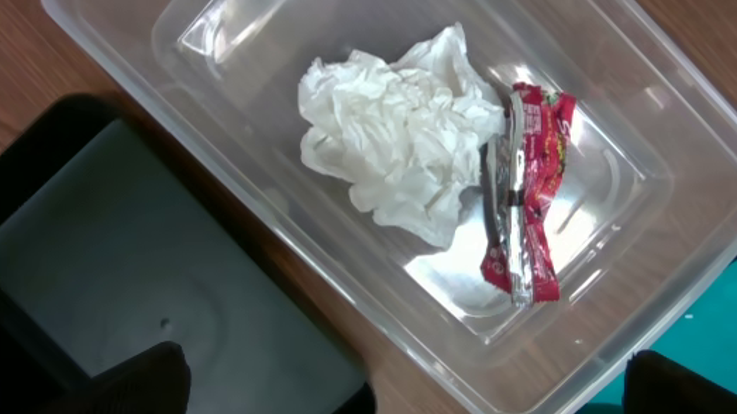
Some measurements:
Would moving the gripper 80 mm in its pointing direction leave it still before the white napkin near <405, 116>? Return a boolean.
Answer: True
